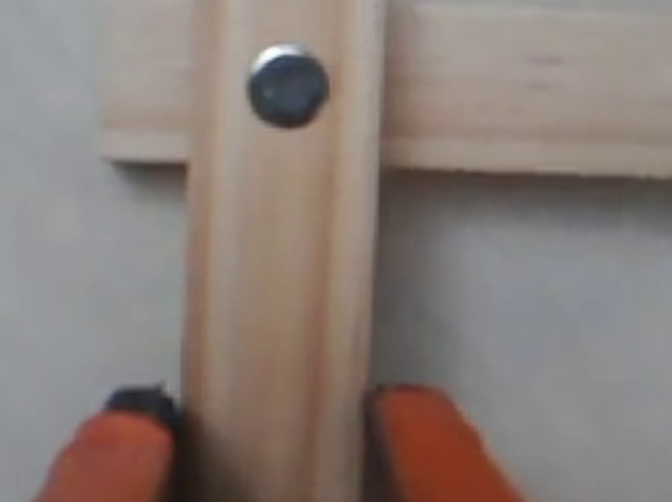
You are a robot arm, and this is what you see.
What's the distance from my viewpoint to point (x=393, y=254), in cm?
14.3 centimetres
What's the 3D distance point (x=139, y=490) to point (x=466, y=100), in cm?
5.5 centimetres
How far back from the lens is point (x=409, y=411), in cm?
10.9 centimetres
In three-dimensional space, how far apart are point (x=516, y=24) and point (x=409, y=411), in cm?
4.3 centimetres
